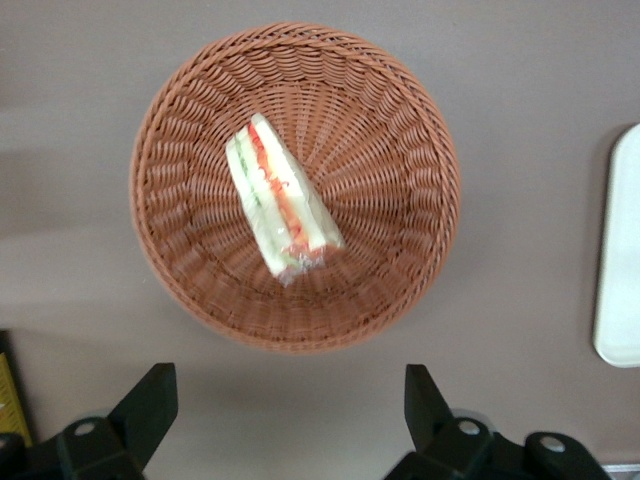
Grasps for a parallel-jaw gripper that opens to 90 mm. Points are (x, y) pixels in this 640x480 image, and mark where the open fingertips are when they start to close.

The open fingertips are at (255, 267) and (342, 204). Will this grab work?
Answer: Yes

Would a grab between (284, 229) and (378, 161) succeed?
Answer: No

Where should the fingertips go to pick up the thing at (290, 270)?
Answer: [[243, 254], [334, 189]]

